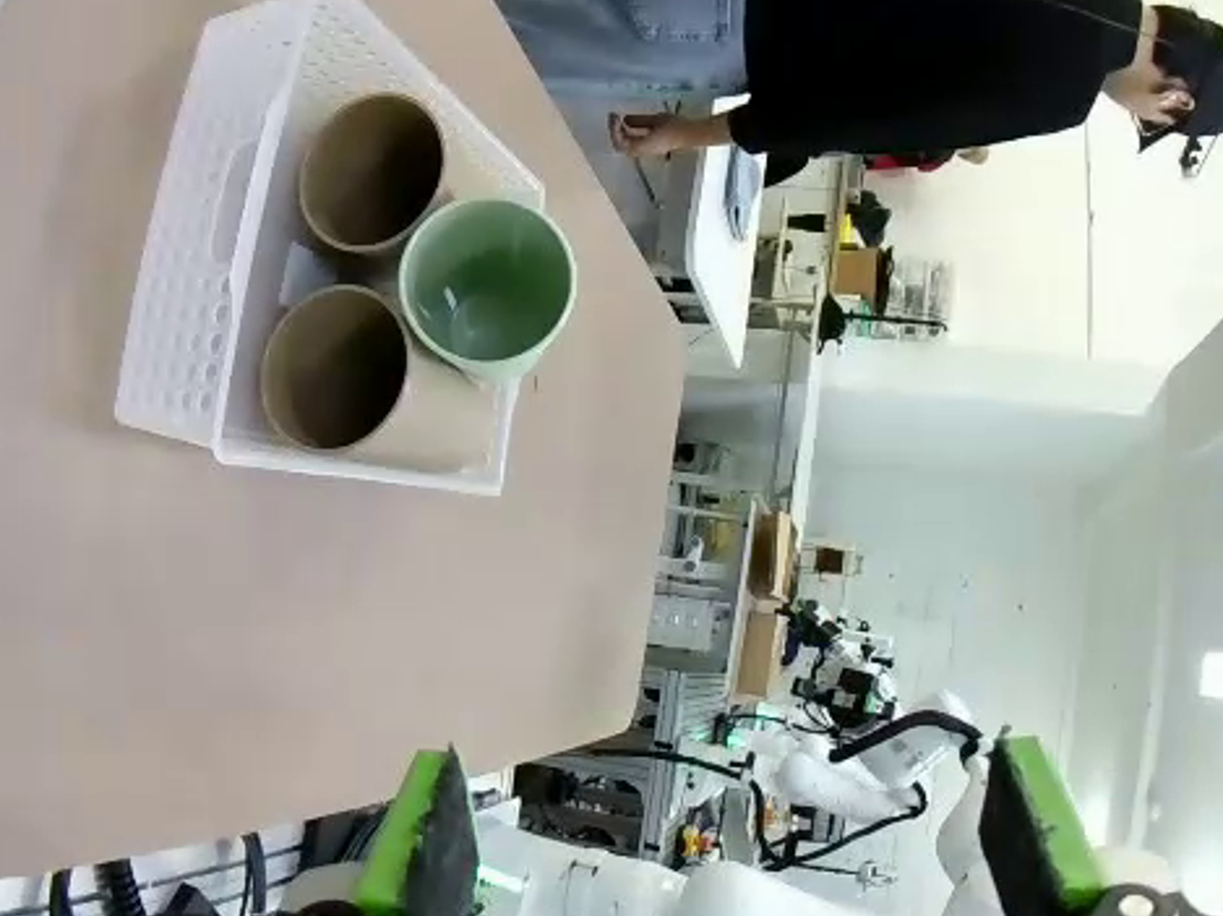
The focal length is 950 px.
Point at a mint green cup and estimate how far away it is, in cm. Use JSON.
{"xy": [486, 277], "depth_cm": 48.3}
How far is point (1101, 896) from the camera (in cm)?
9.6
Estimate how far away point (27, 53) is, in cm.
27.0
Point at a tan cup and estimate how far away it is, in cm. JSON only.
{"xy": [353, 392], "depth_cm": 50.5}
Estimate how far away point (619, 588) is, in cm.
111.4
